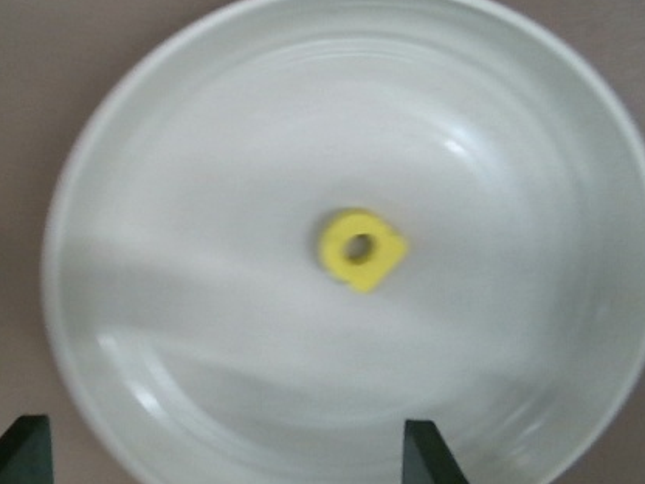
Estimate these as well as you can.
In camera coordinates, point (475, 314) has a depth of 0.22 m.
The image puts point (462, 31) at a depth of 0.18 m.
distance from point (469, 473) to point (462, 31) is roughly 0.16 m
